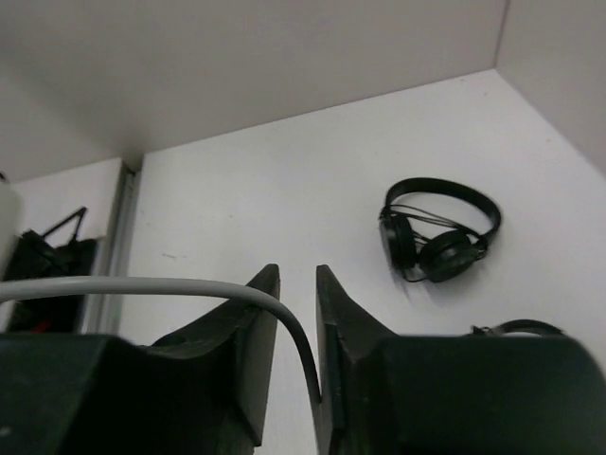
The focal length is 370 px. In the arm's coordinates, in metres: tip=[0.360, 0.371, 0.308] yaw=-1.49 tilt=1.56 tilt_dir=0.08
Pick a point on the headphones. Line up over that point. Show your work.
Headphones: pixel (447, 255)
Going straight down, the gripper lands at: (348, 428)
Gap right in the image ~ 0.123 m
Gap up in the image ~ 0.158 m
Image right, in the arm's axes = (cos(yaw), sin(yaw)) = (cos(-1.49), sin(-1.49)) = (0.081, -0.997)
Image up, in the arm's axes = (-sin(yaw), cos(yaw)) = (0.997, 0.081)
Move = gap right * image right + gap up * image up = 0.123 * (0.081, -0.997) + 0.158 * (0.997, 0.081) = (0.167, -0.110) m
New position = tip + move = (0.360, 0.371) + (0.167, -0.110) = (0.527, 0.261) m
Distance to move = sqrt(0.167**2 + (-0.110)**2) = 0.200 m
Lined up to begin with (within 0.02 m)? 0.200 >= 0.02, so no
